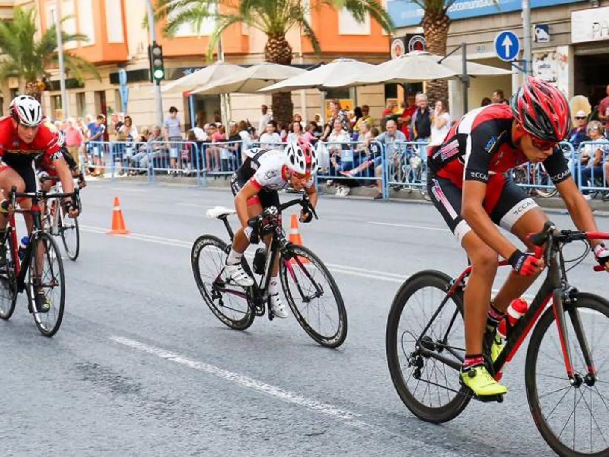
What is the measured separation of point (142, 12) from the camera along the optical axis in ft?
151

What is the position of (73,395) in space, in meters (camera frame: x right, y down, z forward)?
(-1.44, 1.04, 6.11)

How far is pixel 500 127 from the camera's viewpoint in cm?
471

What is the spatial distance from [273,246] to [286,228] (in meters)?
7.54

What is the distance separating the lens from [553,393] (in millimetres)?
4612

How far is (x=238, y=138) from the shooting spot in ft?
80.3

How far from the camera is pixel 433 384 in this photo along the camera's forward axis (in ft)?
17.4

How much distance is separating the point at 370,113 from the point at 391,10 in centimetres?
1313

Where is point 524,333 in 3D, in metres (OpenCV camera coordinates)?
(1.06, 0.50, 4.74)

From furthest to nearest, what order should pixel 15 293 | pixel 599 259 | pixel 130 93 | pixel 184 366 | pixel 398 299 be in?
pixel 130 93
pixel 15 293
pixel 184 366
pixel 398 299
pixel 599 259

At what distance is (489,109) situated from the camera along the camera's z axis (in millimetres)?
4823

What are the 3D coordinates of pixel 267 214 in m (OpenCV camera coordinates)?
(-0.26, -0.10, 6.96)

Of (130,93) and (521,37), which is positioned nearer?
(521,37)

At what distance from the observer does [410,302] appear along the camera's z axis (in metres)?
5.35

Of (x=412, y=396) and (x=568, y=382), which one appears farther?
(x=412, y=396)

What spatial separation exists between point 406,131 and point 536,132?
1680 cm

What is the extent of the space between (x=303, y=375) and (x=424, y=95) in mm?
14411

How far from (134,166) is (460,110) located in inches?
427

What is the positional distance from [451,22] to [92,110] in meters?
25.1

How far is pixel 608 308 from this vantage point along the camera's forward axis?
4.26 metres

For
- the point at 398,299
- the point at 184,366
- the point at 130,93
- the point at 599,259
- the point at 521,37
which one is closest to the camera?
the point at 599,259

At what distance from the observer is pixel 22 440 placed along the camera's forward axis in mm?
5239

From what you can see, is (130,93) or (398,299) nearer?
(398,299)
